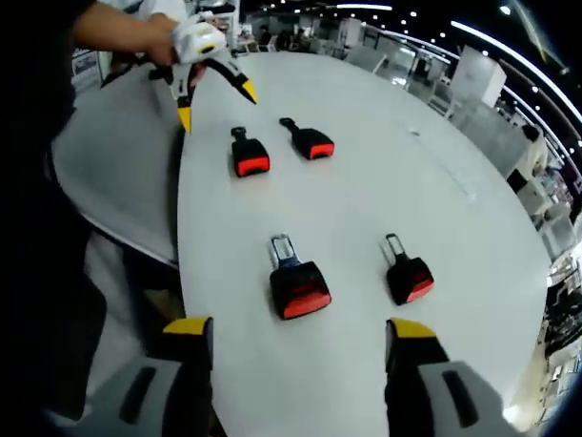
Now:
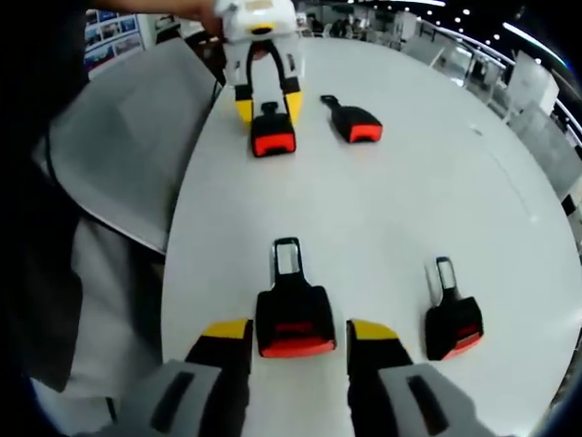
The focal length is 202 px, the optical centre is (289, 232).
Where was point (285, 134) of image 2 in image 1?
[261, 157]
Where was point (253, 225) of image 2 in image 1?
[250, 229]
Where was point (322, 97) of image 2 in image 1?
[281, 120]
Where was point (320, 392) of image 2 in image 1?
[328, 339]
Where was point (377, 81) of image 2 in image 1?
[325, 97]
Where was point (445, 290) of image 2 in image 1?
[396, 255]
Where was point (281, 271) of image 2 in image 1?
[281, 257]
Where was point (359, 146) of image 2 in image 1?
[318, 161]
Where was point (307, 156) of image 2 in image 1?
[279, 172]
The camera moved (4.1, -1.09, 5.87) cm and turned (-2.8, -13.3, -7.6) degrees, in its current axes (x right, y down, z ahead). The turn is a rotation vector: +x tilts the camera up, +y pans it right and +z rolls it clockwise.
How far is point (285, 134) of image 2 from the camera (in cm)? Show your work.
Match in image 1: (261, 157)
Lens distortion: too large to triangulate
Depth ≈ 19.7 cm
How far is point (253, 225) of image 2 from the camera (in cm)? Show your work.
Match in image 1: (250, 229)
Lens distortion: small
Corrected for the turn = (250, 229) rotated by (2.8, 13.3, 7.6) degrees = (299, 217)
Disparity in x = 299 - 253 = 46 px
Pixels from centre = 299 - 289 = 10 px
Depth = (focal length · move right - pixels from centre · move ahead) / disparity = (202 · 4.1 - 10 · 5.87) / 46 = (828.2 - 58.7) / 46 = 769.5 / 46 = 16.7 cm
